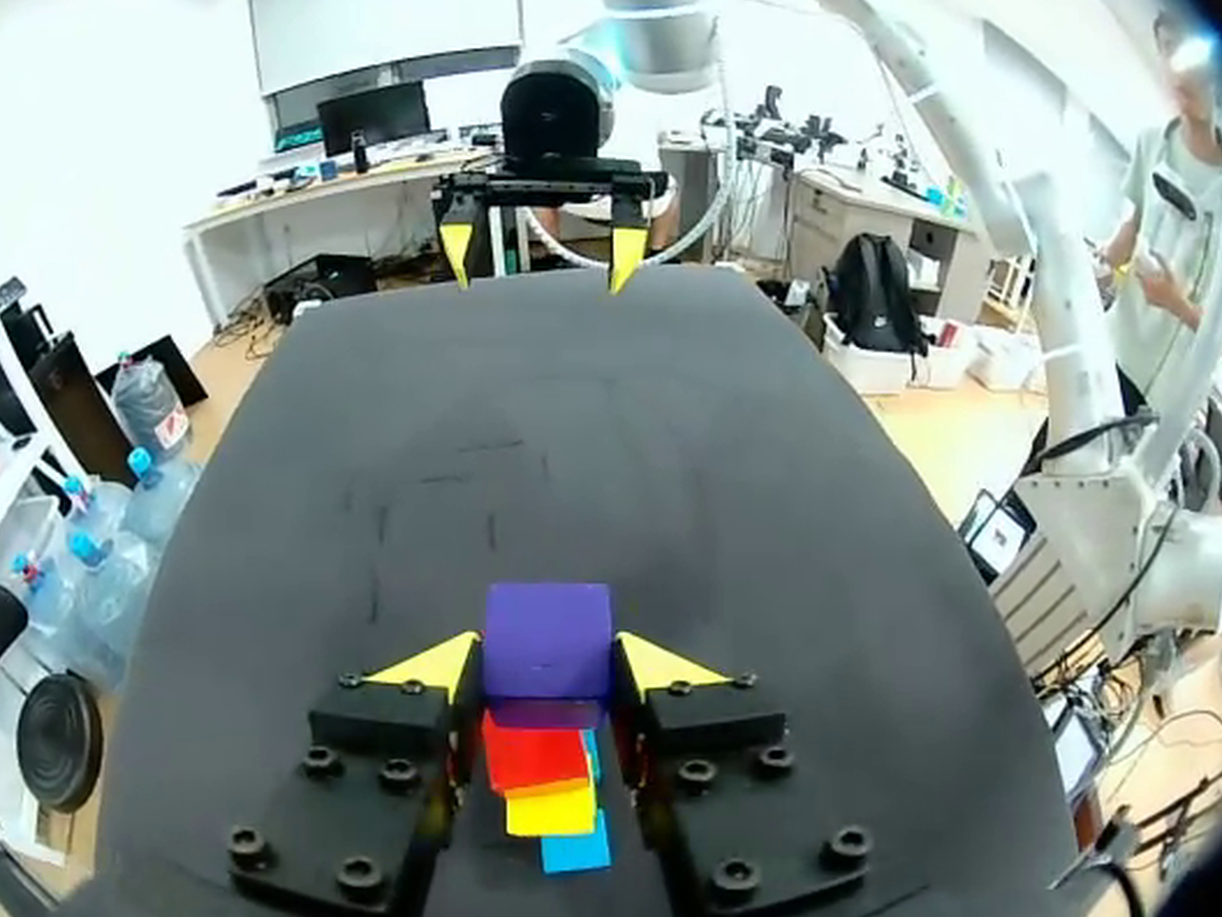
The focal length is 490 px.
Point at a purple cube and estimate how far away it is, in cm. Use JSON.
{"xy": [547, 640], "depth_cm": 10.3}
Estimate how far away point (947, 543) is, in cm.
30.1
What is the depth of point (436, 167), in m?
1.954
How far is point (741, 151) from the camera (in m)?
1.990
